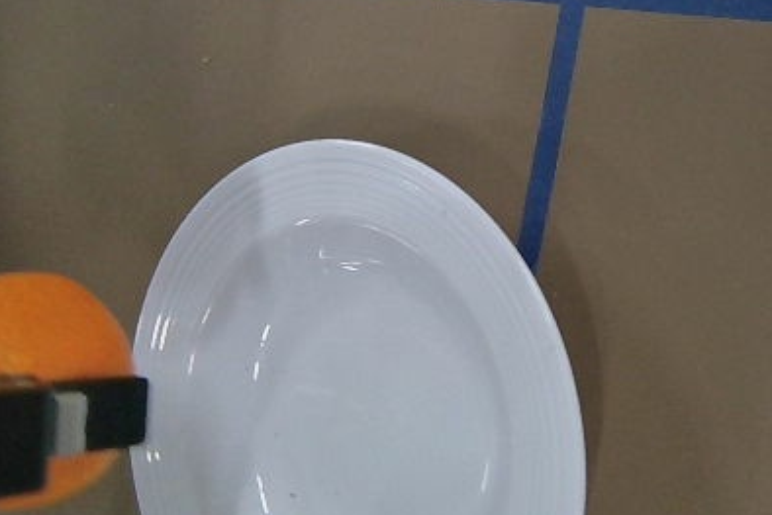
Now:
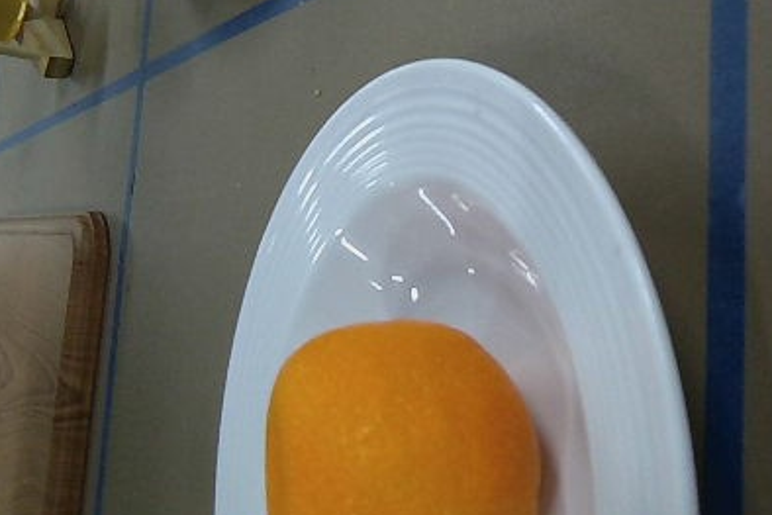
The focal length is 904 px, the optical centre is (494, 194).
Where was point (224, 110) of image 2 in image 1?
[96, 29]
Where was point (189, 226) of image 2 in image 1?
[49, 120]
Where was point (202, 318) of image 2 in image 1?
[64, 206]
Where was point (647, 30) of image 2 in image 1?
[491, 139]
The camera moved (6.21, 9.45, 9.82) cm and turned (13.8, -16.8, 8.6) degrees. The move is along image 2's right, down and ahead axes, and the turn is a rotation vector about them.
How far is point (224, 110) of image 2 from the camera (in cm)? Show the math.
Match in image 1: (96, 29)
Lens distortion: small
With the camera's turn undone = (96, 29) rotated by (-13.8, 16.8, -8.6) degrees = (383, 291)
Shift in y = 291 - 110 = 181 px
Pixels from centre = 291 - 194 = 97 px
Depth = (focal length * move down - pixels from centre * move ahead) / shift = (904 * 9.45 - 97 * 9.82) / 181 = (8542.8 - 952.54) / 181 = 7590.26 / 181 = 41.9 cm
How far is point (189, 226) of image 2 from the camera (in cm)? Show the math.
Match in image 1: (49, 120)
Lens distortion: small
With the camera's turn undone = (49, 120) rotated by (-13.8, 16.8, -8.6) degrees = (350, 380)
Shift in x = 350 - 189 = 161 px
Pixels from centre = 350 - 494 = -144 px
Depth = (focal length * move right - pixels from centre * move ahead) / shift = (904 * 6.21 - (-144) * 9.82) / 161 = (5613.84 - (-1414.08)) / 161 = 7027.92 / 161 = 43.7 cm
